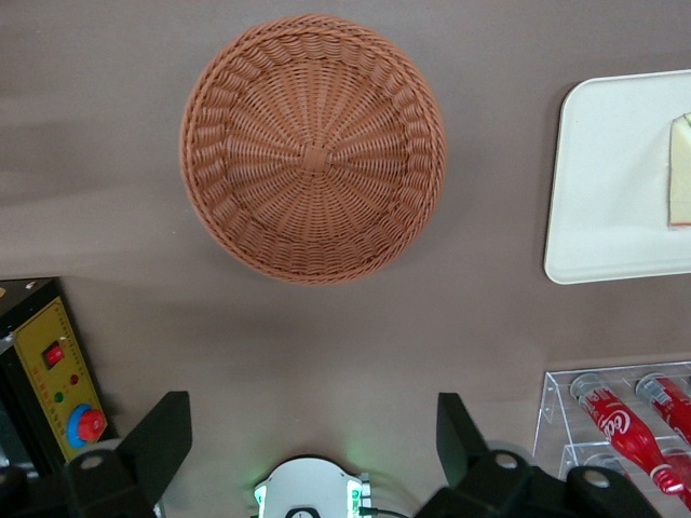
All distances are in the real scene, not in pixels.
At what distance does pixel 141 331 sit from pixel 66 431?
15.4 centimetres

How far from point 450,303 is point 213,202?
0.351 meters

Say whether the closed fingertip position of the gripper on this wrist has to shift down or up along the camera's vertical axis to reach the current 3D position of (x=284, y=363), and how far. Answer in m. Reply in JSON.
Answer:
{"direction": "down", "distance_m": 0.097}

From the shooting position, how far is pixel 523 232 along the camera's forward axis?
562 mm

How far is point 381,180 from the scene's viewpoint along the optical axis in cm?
51.4

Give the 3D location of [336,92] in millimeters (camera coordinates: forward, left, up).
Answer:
(471, 14, 195)

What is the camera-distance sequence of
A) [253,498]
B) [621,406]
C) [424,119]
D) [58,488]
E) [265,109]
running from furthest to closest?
1. [253,498]
2. [621,406]
3. [265,109]
4. [424,119]
5. [58,488]

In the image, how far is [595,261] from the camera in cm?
58.1

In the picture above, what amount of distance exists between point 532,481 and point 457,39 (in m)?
0.482

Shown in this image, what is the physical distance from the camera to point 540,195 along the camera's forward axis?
1.779 ft

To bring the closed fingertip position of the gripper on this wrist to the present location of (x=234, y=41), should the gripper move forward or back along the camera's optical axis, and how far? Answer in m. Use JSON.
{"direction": "forward", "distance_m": 0.245}

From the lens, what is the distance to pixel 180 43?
0.459 meters

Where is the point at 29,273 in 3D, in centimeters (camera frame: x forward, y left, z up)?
(56.3, 43.1, -1.2)

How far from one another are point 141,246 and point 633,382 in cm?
76.5

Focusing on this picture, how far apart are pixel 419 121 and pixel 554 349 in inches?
16.37

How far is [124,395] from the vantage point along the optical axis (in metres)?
0.650

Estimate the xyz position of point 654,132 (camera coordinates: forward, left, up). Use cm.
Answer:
(51.3, -37.8, 16.3)

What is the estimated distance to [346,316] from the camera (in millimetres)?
606

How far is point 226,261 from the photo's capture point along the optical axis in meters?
0.566

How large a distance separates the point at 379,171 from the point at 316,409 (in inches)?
15.53

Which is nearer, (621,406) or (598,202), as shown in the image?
(598,202)

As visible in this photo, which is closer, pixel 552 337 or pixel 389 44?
pixel 389 44

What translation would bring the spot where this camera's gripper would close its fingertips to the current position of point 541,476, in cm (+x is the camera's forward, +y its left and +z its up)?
(-5.8, -6.1, -0.2)

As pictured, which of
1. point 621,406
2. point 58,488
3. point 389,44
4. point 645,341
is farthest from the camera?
point 645,341

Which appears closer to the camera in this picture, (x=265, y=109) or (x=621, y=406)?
(x=265, y=109)

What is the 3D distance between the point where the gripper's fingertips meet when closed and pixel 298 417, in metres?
0.555

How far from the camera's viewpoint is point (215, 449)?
0.701 m
